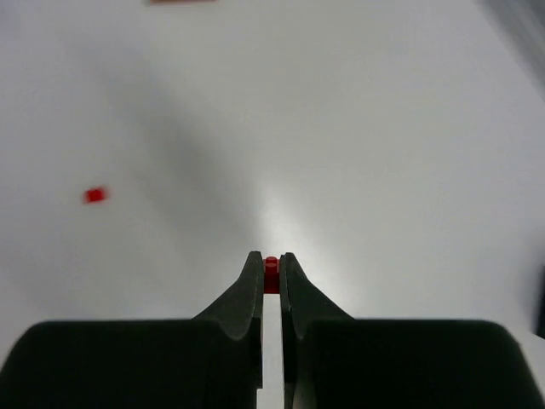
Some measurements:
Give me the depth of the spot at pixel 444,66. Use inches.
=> Roughly 12.5 inches.
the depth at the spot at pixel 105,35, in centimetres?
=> Roughly 27.9 centimetres.
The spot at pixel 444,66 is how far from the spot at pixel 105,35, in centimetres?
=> Roughly 30.8 centimetres.
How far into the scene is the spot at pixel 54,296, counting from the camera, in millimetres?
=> Roughly 288 millimetres.
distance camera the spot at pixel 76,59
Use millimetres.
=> Roughly 277 millimetres.
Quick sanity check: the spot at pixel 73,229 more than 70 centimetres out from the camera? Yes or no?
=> No.
